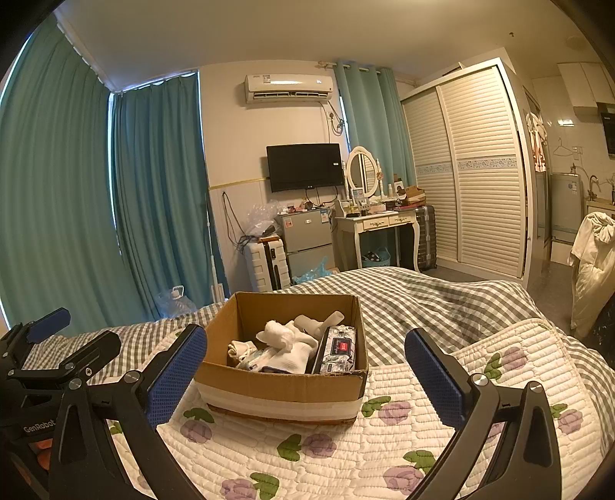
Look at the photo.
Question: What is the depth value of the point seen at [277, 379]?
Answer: 0.22 m

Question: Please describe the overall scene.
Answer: The scene is a compact living space viewed from above a bed covered with checked and floral quilted bedding, on which an open cardboard box has been placed. Behind the bed are teal curtains, a wall-mounted television and air conditioner, a dressing table with an oval mirror, and a white louvred wardrobe. Black gripper parts with blue pads appear in the foreground.

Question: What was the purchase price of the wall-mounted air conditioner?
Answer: The photo cannot show its price.

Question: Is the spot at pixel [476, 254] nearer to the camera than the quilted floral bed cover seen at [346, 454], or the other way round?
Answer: the quilted floral bed cover seen at [346, 454]

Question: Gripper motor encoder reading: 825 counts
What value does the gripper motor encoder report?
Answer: 825 counts.

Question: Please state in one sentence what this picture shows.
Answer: The picture shows a furnished room in which an open cardboard box holding several items rests on a bed, with black gripper parts visible in the foreground.

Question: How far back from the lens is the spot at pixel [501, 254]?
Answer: 1.59 m

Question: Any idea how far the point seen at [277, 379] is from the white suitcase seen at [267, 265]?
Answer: 1.56 m

